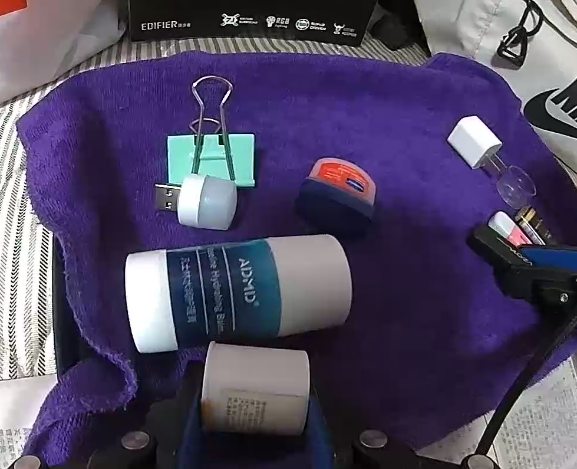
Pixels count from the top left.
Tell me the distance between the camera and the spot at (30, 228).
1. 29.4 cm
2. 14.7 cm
2
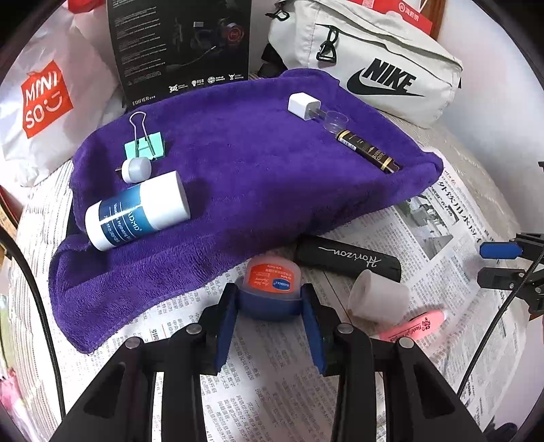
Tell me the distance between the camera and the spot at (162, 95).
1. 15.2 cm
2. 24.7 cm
2
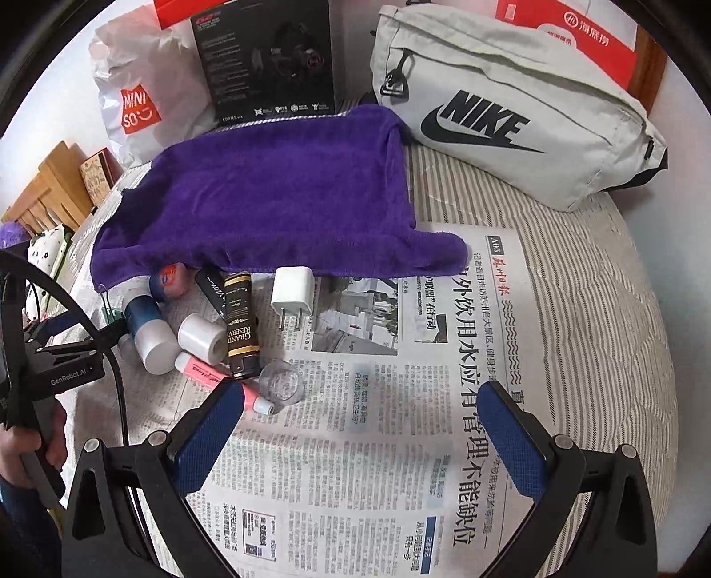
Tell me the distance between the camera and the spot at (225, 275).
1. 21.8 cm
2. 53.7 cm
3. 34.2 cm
1
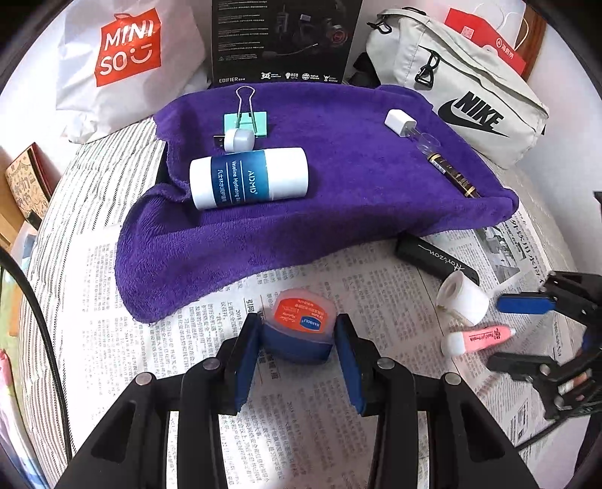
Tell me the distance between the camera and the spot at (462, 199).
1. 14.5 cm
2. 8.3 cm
1
